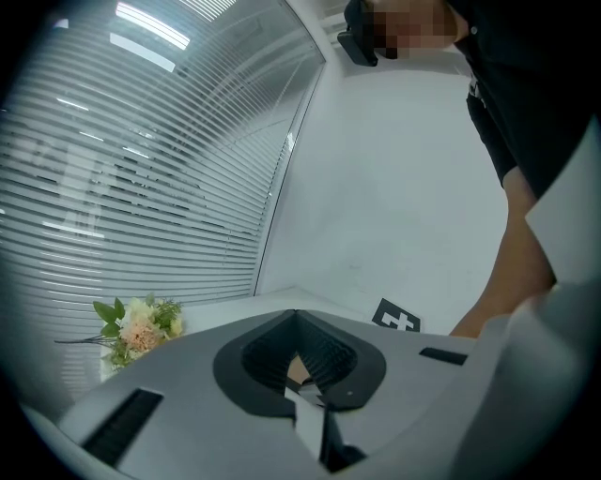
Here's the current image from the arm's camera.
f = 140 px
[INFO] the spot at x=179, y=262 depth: 0.341 metres
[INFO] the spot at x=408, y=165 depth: 0.531 metres
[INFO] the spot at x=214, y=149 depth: 0.359 metres
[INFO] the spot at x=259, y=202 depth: 0.571 metres
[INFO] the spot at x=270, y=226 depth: 0.621 metres
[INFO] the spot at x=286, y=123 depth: 0.576 metres
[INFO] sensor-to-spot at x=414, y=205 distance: 0.525 metres
